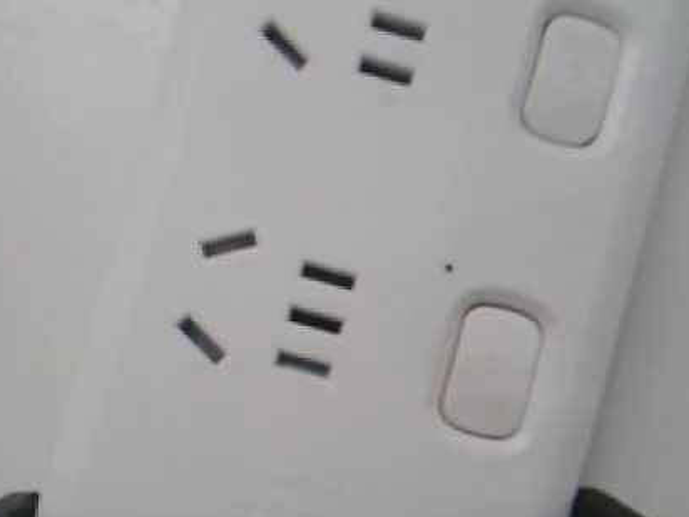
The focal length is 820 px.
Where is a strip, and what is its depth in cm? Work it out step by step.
Pixel: (330, 504)
Edges: (124, 253), (606, 381)
Size in pixels = √((606 - 124)² + (381 - 253)²) = 499 px
Real size ≈ 6.8 cm
Depth = focal length · real size / size in pixels = 820 · 6.8 / 499 = 11.2 cm
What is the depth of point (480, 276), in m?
0.11
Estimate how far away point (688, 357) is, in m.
0.14
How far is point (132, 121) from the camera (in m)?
0.14
